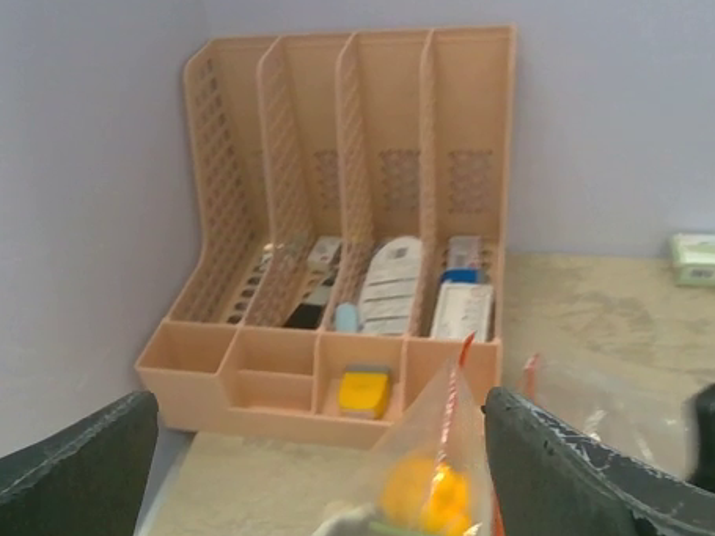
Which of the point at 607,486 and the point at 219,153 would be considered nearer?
the point at 607,486

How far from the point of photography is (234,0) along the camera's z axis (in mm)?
664

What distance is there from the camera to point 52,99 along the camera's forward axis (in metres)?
0.46

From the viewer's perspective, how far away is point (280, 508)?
0.52 metres

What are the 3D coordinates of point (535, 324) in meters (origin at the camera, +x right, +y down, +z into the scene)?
(0.194, 0.062, 0.668)

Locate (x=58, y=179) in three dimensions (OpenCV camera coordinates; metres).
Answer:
(-0.230, -0.068, 0.470)

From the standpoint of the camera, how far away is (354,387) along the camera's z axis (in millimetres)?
560

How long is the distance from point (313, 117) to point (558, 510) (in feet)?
2.15

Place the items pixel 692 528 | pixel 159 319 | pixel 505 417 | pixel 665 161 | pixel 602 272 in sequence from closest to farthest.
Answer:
pixel 692 528 < pixel 505 417 < pixel 159 319 < pixel 665 161 < pixel 602 272

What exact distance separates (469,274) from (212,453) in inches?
13.31

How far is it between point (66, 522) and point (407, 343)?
458mm

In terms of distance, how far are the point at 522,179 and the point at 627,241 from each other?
5.91 inches

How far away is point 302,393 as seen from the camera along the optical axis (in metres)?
0.57

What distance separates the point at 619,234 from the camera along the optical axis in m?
0.73

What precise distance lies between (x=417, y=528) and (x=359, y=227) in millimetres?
387

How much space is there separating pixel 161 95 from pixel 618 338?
0.53 m

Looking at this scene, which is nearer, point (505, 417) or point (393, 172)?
point (505, 417)

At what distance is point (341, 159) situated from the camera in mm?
626

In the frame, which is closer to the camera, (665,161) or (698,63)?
(698,63)

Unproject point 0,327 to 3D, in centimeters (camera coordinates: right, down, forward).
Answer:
(-24.6, 4.1, 41.6)

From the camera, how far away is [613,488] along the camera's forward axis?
0.274 ft

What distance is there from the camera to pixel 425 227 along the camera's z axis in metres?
0.64

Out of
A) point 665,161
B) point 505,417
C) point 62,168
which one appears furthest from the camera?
point 665,161
